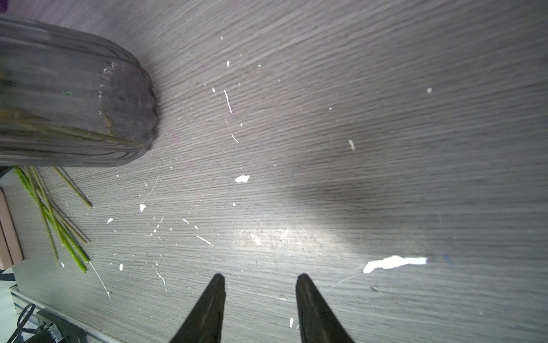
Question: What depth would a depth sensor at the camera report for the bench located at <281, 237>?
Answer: 147 millimetres

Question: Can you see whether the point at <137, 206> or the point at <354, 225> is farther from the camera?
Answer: the point at <137, 206>

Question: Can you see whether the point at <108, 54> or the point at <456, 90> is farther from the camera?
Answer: the point at <108, 54>

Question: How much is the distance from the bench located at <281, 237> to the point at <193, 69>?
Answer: 144 millimetres

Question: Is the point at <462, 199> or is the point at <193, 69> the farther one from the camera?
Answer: the point at <193, 69>

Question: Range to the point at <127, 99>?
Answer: 158 millimetres

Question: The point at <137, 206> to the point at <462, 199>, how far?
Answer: 281 millimetres

